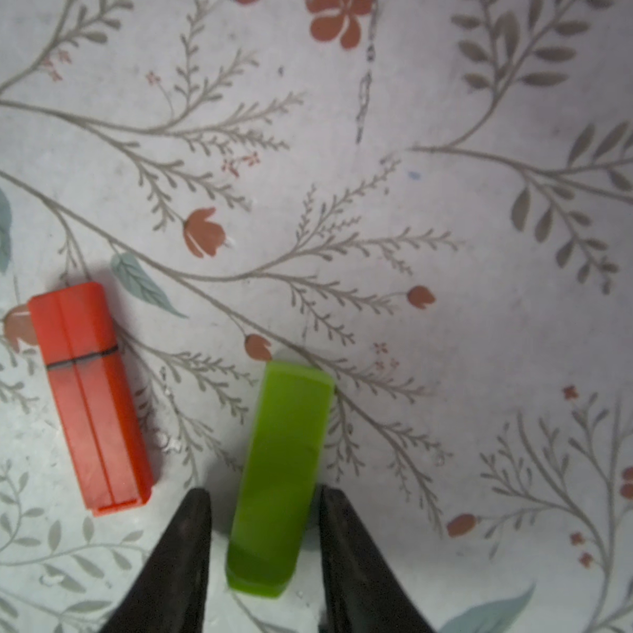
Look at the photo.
Pushing the orange USB stick at [74, 324] over toward the green USB stick at [291, 418]: right or left, camera view?
Answer:
right
Would pushing the green USB stick at [291, 418] away from the orange USB stick at [74, 324] send it rightward in this image?
Answer:
yes
